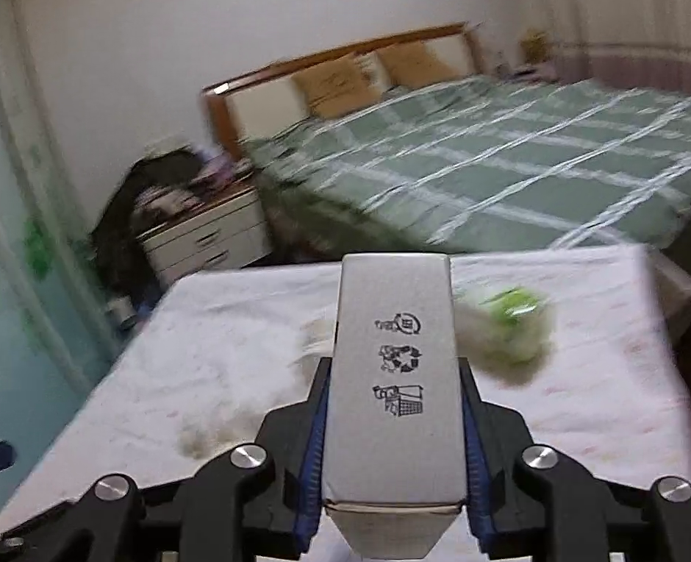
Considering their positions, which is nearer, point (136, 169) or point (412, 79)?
point (136, 169)

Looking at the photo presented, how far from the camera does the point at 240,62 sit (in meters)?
2.327

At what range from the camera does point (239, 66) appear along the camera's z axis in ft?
7.661

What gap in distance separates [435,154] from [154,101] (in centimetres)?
159.7

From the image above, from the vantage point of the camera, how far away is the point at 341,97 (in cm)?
241.7

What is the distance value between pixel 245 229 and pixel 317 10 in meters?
1.432

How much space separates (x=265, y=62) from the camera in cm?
239.1

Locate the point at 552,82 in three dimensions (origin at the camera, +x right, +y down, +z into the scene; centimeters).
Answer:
(155.7, -152.1, 294.6)

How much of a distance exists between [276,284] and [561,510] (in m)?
0.554

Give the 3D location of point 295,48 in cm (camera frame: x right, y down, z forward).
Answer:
(-32.4, -137.4, 243.6)

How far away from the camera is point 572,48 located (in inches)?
107.88

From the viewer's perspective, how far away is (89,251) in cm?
210.1

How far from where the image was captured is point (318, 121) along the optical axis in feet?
7.757

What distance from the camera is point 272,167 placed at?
2.095 metres

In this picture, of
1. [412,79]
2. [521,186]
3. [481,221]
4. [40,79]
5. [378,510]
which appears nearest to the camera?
[378,510]

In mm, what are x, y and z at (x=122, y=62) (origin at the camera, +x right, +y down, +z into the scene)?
(-1251, -1157, 2041)

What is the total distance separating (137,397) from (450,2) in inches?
128.18

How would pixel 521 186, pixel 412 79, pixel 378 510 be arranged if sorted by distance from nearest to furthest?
1. pixel 378 510
2. pixel 521 186
3. pixel 412 79

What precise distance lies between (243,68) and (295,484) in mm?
2659

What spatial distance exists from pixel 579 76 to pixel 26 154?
346.6cm

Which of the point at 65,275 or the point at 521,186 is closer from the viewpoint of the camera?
the point at 521,186

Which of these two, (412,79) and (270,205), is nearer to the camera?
(270,205)

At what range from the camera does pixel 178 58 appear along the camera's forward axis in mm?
2173
